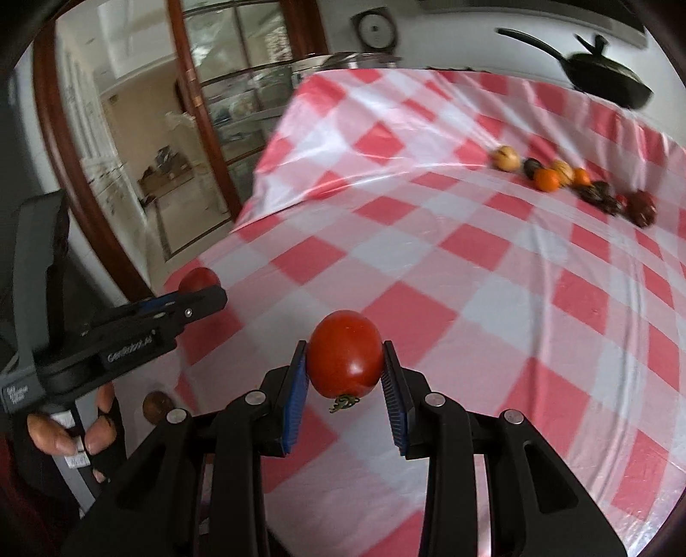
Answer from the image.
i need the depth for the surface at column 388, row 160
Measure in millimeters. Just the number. 352
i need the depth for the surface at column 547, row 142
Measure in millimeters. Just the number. 304
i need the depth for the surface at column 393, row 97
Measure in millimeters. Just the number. 324
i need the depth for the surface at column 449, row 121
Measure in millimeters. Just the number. 349
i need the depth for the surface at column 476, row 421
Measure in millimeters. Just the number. 68
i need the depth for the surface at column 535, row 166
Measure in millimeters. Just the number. 306
